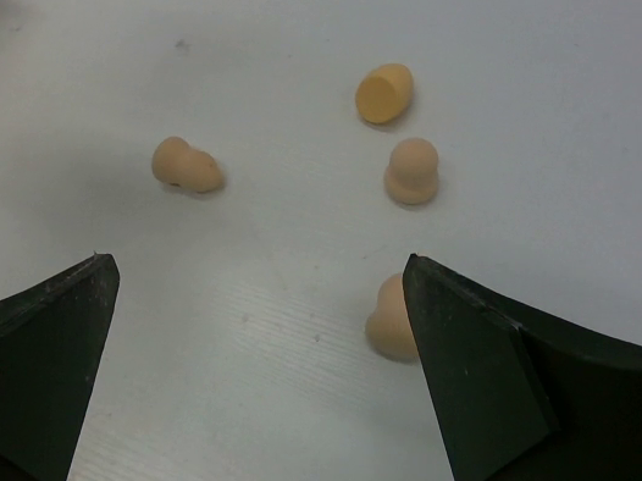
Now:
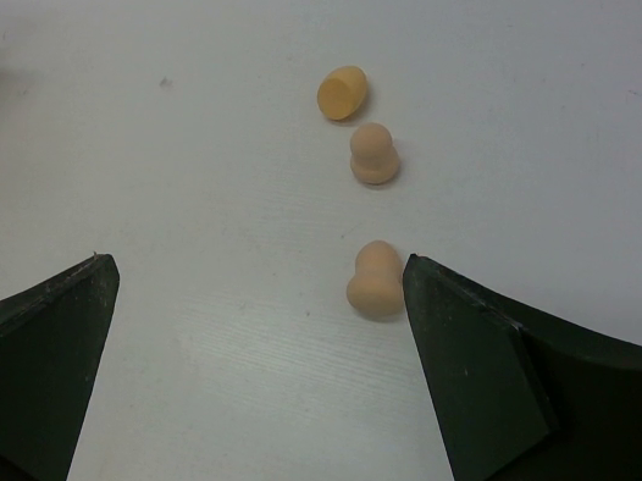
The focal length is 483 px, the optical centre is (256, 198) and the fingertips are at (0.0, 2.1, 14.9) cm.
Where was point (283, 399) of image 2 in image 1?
[279, 432]
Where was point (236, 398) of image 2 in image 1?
[227, 422]
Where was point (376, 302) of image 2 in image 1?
[399, 343]
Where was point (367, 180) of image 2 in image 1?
[401, 198]
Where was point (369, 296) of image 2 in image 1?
[391, 335]
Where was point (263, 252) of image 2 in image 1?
[275, 261]
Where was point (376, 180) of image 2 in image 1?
[411, 200]
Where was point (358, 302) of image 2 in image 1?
[377, 338]
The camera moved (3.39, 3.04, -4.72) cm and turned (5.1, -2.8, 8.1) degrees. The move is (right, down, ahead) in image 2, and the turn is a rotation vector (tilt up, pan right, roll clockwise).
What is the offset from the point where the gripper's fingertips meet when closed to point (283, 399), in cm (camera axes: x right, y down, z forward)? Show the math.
Same point in image 1: (279, 432)
Lens distortion: small
Corrected for the turn = (279, 432) rotated by (-5.1, 2.8, -8.1) degrees = (342, 481)
Shift in y = 481 - 399 = 82 px
Pixels from centre = 481 - 198 = 283 px
Depth = (focal length · move down - pixels from centre · move ahead) / shift = (483 · 3.04 - 283 · (-4.72)) / 82 = (1468.32 - (-1335.76)) / 82 = 2804.08 / 82 = 34.2 cm
Right of the camera = (x - centre x) · depth / focal length = (283 - 256) · 34.2 / 483 = 1.9 cm
Down from the camera = (y - centre y) · depth / focal length = (399 - 198) · 34.2 / 483 = 14.2 cm
Offset = (right, down, depth) - fingertips = (1.9, 14.2, 34.2) - (0.0, 2.1, 14.9) = (1.9, 12.1, 19.3) cm
Between the fingers? no
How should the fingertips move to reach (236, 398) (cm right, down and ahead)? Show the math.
Same point in image 1: (227, 422)
Lens distortion: small
Corrected for the turn = (227, 422) rotated by (-5.1, 2.8, -8.1) degrees = (286, 477)
Shift in y = 477 - 398 = 79 px
Pixels from centre = 477 - 198 = 279 px
Depth = (focal length · move down - pixels from centre · move ahead) / shift = (483 · 3.04 - 279 · (-4.72)) / 79 = (1468.32 - (-1316.88)) / 79 = 2785.2 / 79 = 35.3 cm
Right of the camera = (x - centre x) · depth / focal length = (236 - 256) · 35.3 / 483 = -1.5 cm
Down from the camera = (y - centre y) · depth / focal length = (398 - 198) · 35.3 / 483 = 14.6 cm
Offset = (right, down, depth) - fingertips = (-1.5, 14.6, 35.3) - (0.0, 2.1, 14.9) = (-1.5, 12.5, 20.4) cm
Between the fingers? no
